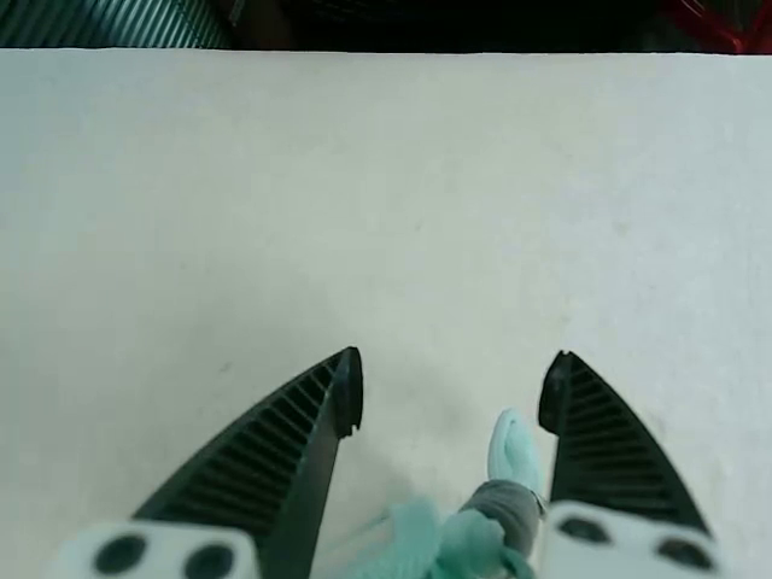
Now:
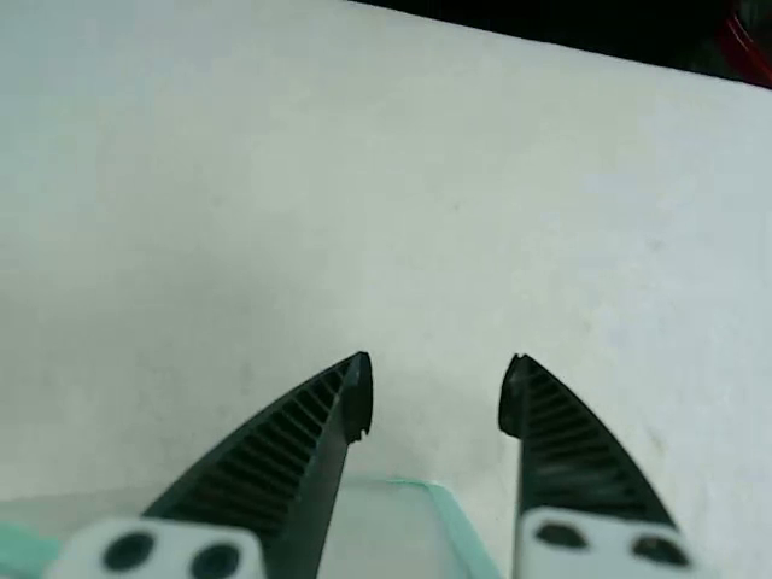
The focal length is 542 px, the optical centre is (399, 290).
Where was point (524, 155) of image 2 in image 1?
[464, 92]
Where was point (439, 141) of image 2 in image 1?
[368, 98]
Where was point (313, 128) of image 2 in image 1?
[227, 114]
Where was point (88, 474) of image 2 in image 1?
[64, 536]
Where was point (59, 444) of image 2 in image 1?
[29, 510]
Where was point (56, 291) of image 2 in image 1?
out of view
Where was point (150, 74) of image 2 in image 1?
[44, 94]
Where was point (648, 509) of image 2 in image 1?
on the gripper
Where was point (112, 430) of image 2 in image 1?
[79, 485]
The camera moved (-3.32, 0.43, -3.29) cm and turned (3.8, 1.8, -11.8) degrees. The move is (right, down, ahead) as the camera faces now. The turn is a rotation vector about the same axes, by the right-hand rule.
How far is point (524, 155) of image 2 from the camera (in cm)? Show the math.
Match in image 1: (464, 92)
Lens distortion: small
Corrected for the turn = (464, 92) rotated by (-3.8, -1.8, 11.8) degrees = (480, 148)
Parallax in x = 480 - 524 = -44 px
Pixels from centre = 480 - 399 = 81 px
Depth = (focal length × move right - pixels from centre × move ahead) / parallax = (542 × (-3.32) - 81 × (-3.29)) / (-44) = (-1799.44 - (-266.49)) / (-44) = -1532.95 / (-44) = 34.8 cm
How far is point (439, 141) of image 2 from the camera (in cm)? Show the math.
Match in image 1: (368, 98)
Lens distortion: small
Corrected for the turn = (368, 98) rotated by (-3.8, -1.8, 11.8) degrees = (387, 133)
Parallax in x = 387 - 439 = -52 px
Pixels from centre = 387 - 399 = -12 px
Depth = (focal length × move right - pixels from centre × move ahead) / parallax = (542 × (-3.32) - (-12) × (-3.29)) / (-52) = (-1799.44 - 39.48) / (-52) = -1838.92 / (-52) = 35.4 cm
